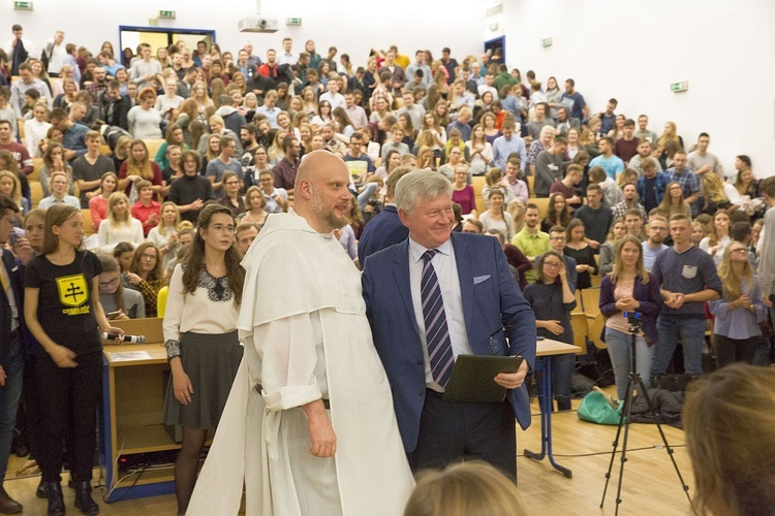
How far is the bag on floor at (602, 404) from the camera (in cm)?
668.4
